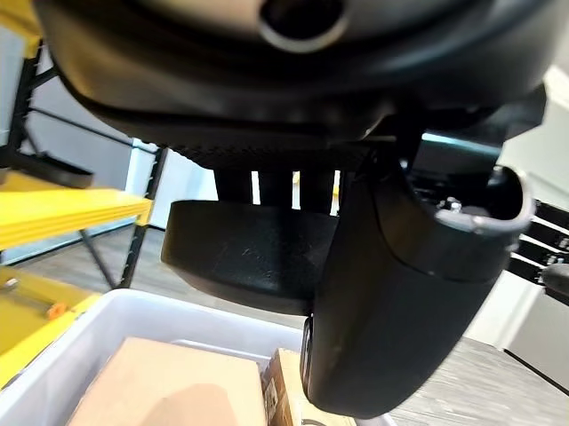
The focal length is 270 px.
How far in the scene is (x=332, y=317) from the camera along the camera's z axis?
0.270ft

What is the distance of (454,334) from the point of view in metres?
0.073

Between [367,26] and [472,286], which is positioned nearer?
[367,26]

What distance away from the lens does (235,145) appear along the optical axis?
0.225 feet

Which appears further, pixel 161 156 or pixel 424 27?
pixel 161 156

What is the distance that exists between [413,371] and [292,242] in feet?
0.185

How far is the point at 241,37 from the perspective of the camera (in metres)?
0.044

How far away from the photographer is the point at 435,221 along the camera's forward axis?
0.183 ft

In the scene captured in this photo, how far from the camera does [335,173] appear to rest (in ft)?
0.402

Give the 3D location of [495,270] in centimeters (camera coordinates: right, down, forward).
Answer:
(4.7, 1.1, 6.3)

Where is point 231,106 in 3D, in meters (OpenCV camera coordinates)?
(-0.012, -0.023, 0.053)

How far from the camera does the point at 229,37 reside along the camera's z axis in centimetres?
4.4

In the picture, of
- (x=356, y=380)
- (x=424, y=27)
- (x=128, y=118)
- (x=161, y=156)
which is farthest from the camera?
(x=161, y=156)

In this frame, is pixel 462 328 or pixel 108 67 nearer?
pixel 108 67

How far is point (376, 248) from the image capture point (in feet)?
0.218

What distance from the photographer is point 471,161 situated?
58 millimetres

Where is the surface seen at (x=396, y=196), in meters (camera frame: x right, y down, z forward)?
(0.023, -0.006, 0.061)

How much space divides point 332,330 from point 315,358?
17mm

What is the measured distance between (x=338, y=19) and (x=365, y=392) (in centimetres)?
9.7

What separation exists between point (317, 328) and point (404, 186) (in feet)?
0.184

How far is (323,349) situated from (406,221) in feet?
0.172

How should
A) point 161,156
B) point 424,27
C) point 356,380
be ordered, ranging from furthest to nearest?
point 161,156 → point 356,380 → point 424,27

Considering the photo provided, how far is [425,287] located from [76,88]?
90 millimetres
